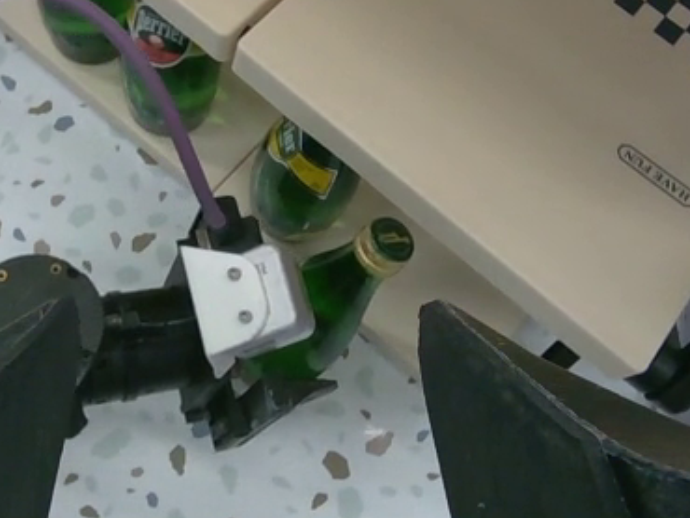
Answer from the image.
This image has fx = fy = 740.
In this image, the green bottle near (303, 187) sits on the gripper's right.
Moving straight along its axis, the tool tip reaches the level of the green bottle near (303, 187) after 21.3 cm.
